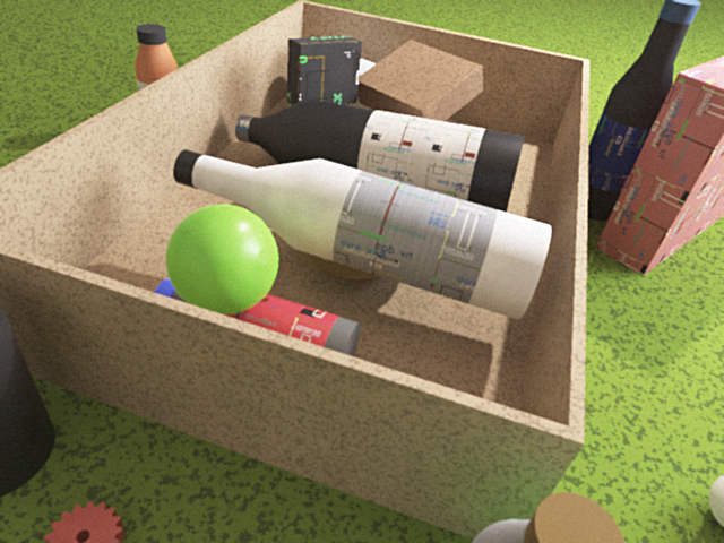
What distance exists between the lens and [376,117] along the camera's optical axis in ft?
1.868

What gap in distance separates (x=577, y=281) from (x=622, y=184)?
1.027 ft

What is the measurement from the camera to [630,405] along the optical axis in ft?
1.436

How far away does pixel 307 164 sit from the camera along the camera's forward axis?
1.418 ft

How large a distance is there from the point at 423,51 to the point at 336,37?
0.368 ft

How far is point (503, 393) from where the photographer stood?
16.93 inches

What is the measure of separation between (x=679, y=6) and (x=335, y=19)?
43.6 cm

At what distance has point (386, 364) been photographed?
0.439 m

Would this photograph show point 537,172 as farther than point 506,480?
Yes

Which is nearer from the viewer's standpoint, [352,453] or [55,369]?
[352,453]

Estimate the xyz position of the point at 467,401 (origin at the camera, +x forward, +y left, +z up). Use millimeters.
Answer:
(274, -52, -64)

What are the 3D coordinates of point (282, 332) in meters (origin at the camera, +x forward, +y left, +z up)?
(0.389, 0.056, -0.042)

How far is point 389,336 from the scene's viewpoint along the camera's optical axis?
0.463 meters

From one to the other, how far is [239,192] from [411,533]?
0.281 meters

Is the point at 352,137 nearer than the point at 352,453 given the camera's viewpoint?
No

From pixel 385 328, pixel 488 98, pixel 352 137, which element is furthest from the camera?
pixel 488 98

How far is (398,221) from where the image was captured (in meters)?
0.405

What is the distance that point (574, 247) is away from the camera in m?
0.394

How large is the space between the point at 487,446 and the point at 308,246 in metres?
0.212

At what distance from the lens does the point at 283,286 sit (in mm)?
496

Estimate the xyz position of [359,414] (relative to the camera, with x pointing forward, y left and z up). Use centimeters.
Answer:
(30.4, 0.2, -7.8)

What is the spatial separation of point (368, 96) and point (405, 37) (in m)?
0.149

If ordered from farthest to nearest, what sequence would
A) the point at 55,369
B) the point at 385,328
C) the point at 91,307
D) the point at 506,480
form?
the point at 385,328
the point at 55,369
the point at 91,307
the point at 506,480
